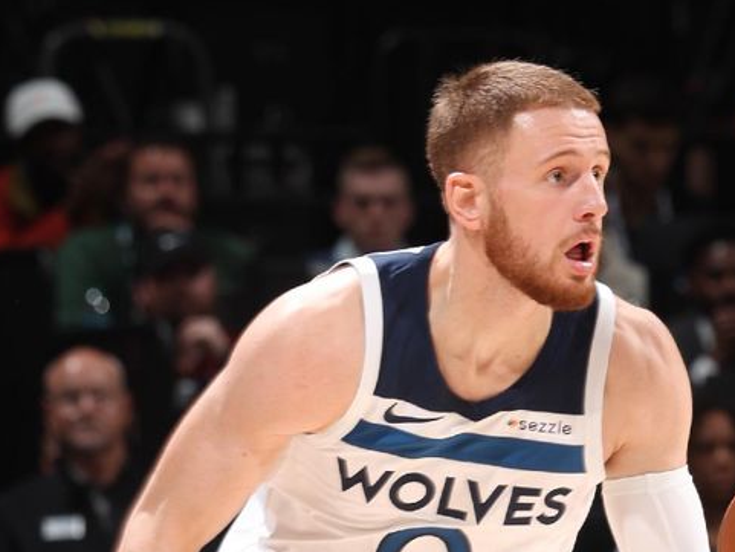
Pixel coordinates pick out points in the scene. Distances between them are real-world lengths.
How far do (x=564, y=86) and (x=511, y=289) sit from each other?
40 cm

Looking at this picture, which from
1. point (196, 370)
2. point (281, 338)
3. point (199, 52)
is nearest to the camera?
point (281, 338)

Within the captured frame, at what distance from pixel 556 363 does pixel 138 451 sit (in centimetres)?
755

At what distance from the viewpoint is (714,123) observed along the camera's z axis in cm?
1952

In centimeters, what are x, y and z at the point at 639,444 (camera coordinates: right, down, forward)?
(52, 32, 844)

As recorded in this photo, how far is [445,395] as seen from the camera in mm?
8238

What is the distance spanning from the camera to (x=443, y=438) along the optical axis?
8.24 m

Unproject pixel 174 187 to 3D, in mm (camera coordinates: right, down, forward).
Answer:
(-730, -336, 16795)

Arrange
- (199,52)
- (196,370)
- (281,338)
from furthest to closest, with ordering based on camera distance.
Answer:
1. (199,52)
2. (196,370)
3. (281,338)

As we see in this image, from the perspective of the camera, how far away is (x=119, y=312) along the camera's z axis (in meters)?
16.6

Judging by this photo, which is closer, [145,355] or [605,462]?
[605,462]

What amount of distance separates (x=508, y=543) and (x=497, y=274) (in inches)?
20.3

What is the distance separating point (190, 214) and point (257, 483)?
28.3 feet

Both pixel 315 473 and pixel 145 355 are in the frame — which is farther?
pixel 145 355

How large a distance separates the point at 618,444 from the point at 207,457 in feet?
2.79

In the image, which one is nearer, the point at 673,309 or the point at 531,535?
the point at 531,535

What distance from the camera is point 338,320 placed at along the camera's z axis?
821 centimetres

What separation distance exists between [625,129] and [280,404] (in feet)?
31.5

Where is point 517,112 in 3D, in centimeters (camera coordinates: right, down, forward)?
(27, -30, 810)

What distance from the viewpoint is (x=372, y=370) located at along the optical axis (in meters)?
8.18

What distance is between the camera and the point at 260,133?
729 inches

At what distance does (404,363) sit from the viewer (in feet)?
27.0

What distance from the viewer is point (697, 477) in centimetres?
1466
